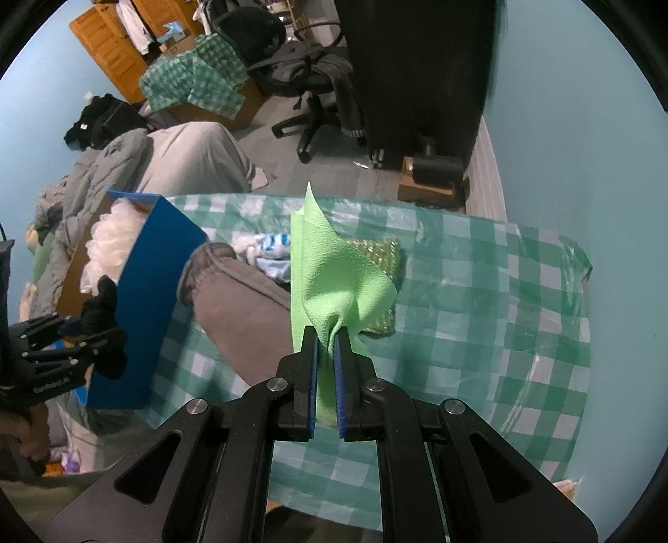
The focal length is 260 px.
Locate any box and estimate the distance from the camera (inches). Don't guess: give 'None' if it isn't shown.

(155,284), 11.7 inches

Find the checked table. Give the pixel, then the depth in inches. Don't guess: give 'None' if it isn't shown.

(480,301), 9.6 inches

Give the depth of the light green cloth relative to the camera. (Unit: inches)
Don't guess: give 'None' if it isn't shown.

Approximately 4.9 inches.

